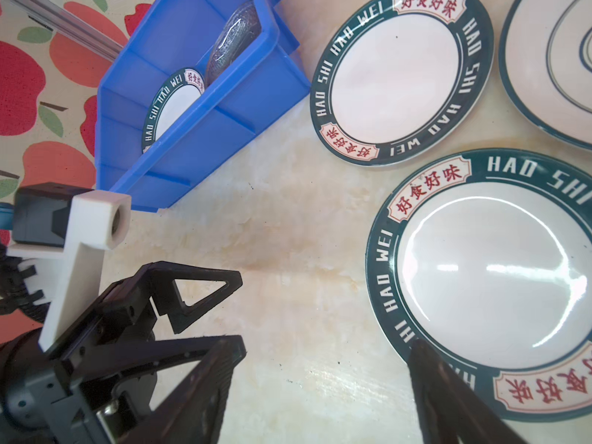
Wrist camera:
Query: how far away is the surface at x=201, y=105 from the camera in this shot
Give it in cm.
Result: Roughly 27.9 cm from the viewpoint.
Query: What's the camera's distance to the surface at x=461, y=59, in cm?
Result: It's roughly 20.6 cm from the lens.
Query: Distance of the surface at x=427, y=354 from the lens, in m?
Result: The camera is 0.079 m from the surface at x=427, y=354.
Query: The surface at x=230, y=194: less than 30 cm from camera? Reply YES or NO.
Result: NO.
